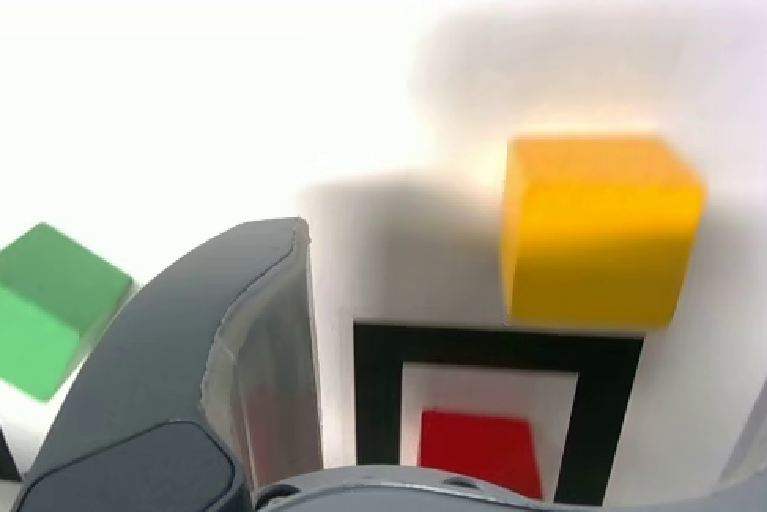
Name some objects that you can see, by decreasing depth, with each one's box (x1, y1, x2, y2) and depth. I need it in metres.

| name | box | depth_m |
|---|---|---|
| red cube | [419, 410, 543, 499] | 0.216 |
| yellow cube | [501, 135, 704, 329] | 0.149 |

